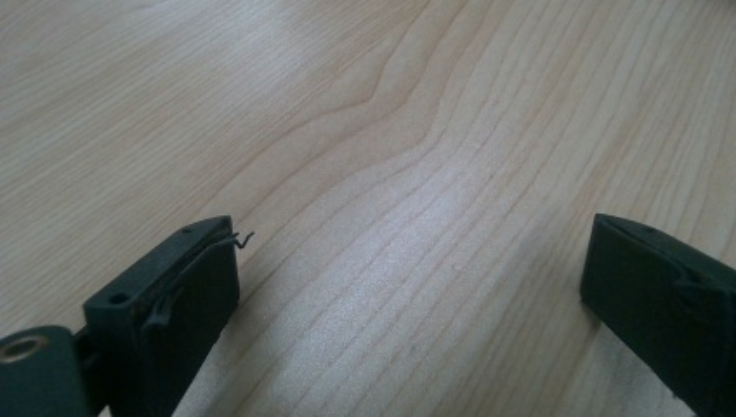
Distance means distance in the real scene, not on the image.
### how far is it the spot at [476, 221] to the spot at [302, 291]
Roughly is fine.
About 5 centimetres, straight-line.

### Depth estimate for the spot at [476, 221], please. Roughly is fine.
I'd estimate 11 centimetres.

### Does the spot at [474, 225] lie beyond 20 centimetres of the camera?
No

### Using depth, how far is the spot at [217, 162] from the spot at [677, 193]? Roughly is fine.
About 14 centimetres.

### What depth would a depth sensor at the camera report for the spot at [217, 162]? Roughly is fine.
Around 12 centimetres.

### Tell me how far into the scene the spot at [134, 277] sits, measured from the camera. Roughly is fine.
The depth is 6 centimetres.

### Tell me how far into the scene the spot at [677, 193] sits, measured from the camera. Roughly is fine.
Approximately 11 centimetres.

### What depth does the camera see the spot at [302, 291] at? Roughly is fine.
Its depth is about 10 centimetres.

